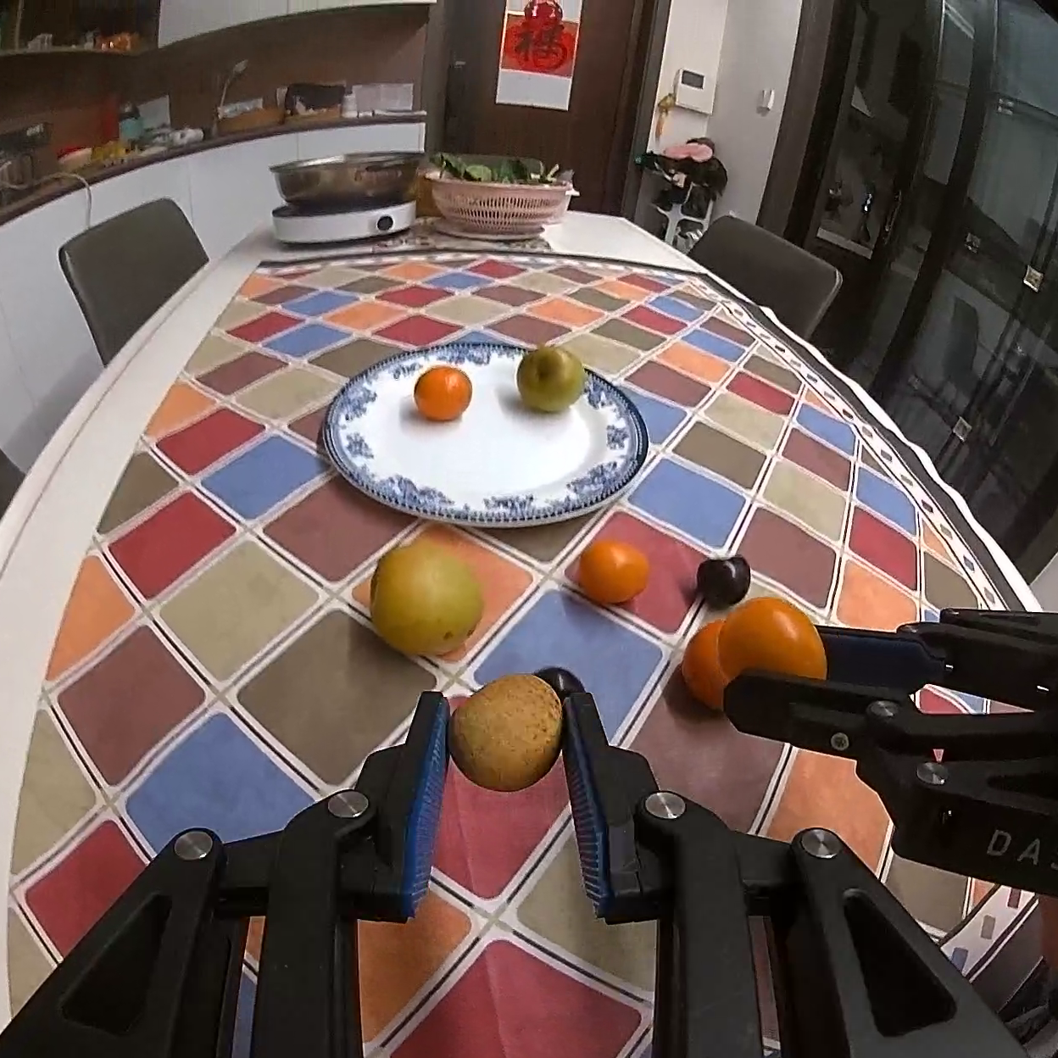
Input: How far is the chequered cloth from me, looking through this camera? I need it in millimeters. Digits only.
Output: 246
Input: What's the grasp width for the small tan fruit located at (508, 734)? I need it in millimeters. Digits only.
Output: 24
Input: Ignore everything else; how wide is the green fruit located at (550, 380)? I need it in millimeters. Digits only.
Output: 49
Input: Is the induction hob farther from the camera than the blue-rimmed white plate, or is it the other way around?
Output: induction hob
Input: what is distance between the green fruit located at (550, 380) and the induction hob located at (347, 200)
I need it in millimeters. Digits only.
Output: 603
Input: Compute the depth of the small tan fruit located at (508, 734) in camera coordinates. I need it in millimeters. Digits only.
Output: 106
